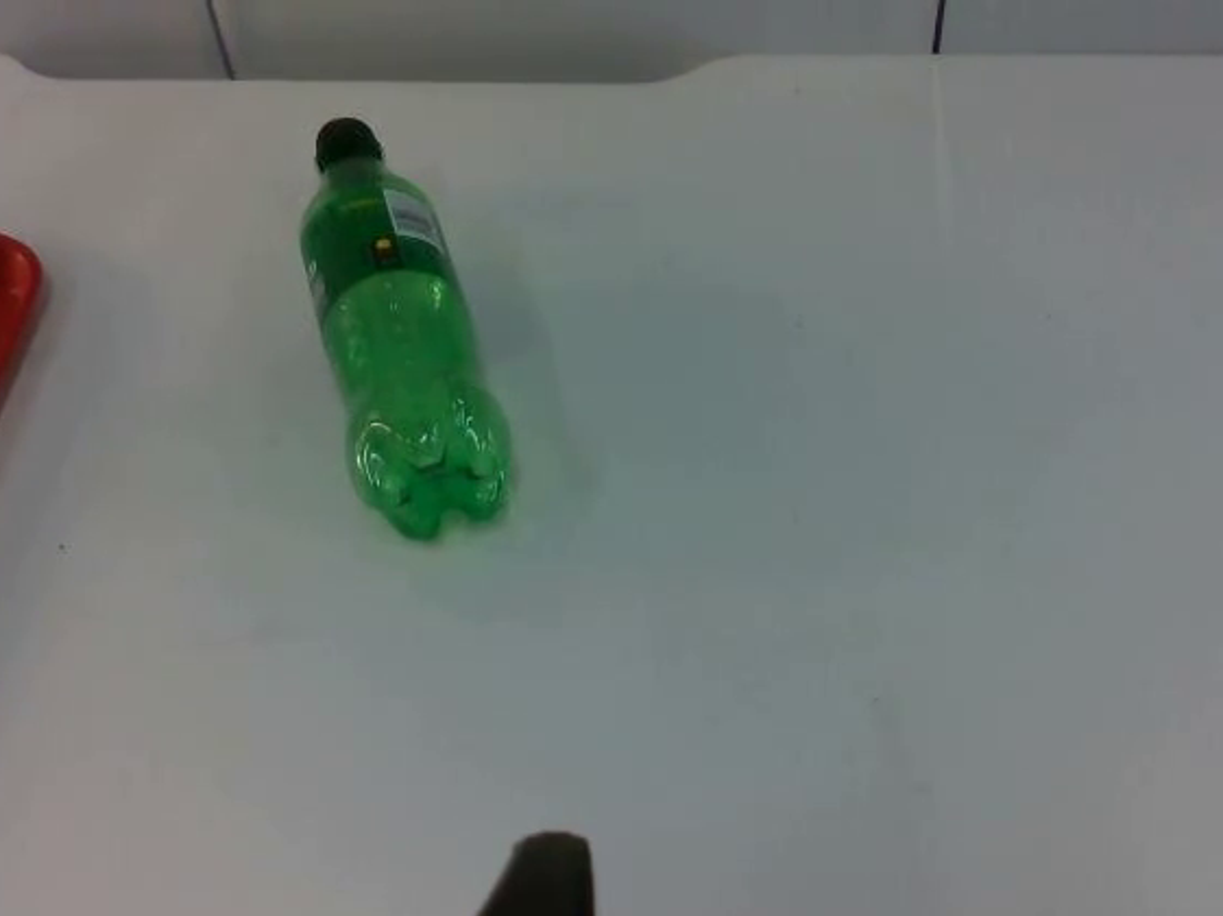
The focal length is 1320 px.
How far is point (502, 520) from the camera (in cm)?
52.2
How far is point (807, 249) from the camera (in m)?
0.622
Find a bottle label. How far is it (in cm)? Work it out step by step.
Pixel: (373, 230)
Opposite edges: (306, 264), (437, 227)
Size in pixels = √((437 - 306)² + (264 - 227)²) = 136 px
Physical size ≈ 5.5 cm
Distance from the camera = focal length × physical size / size in pixels = 1320 × 5.5 / 136 = 53.4 cm
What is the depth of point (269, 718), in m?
0.467
